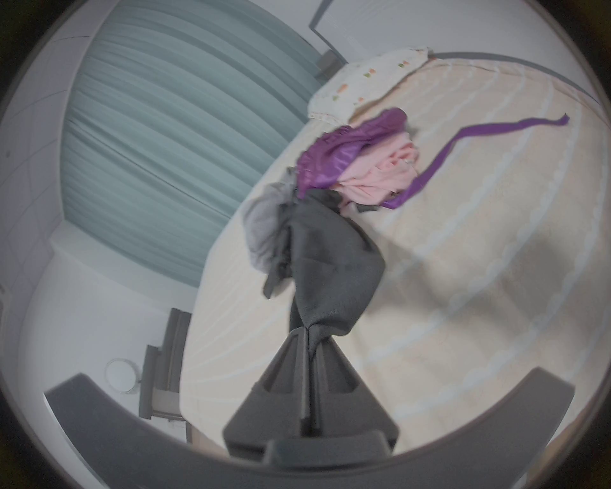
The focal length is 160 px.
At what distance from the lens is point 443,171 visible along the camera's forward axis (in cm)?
19.0

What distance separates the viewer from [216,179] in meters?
1.379

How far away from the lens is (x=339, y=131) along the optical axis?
1.028 feet

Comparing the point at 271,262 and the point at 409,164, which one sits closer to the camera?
the point at 409,164

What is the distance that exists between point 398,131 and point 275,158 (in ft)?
4.396

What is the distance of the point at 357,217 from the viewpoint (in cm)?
29.1

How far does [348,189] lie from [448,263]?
20.5cm

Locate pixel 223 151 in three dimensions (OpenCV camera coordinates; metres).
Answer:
(-0.709, -0.809, 1.224)

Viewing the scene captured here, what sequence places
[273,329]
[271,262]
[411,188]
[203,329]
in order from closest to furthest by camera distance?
1. [411,188]
2. [273,329]
3. [271,262]
4. [203,329]

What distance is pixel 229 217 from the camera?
1690 millimetres

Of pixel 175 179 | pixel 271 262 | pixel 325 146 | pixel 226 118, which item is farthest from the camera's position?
pixel 175 179

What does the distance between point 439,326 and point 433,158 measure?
0.807 ft

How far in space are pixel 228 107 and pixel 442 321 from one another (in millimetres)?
1625

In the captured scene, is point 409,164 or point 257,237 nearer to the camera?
point 409,164

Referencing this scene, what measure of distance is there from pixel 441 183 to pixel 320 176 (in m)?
0.204

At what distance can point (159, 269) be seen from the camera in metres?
2.037

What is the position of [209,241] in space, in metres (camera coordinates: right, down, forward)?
(-1.177, -0.045, 1.857)

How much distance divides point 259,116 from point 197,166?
0.718 m

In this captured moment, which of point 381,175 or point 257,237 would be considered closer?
point 381,175

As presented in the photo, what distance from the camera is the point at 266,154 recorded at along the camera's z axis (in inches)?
52.29

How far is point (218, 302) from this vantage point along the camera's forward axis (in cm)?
67.4

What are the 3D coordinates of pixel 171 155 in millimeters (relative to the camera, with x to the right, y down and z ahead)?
(-1203, -803, 1114)

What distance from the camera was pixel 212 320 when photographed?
0.649 m
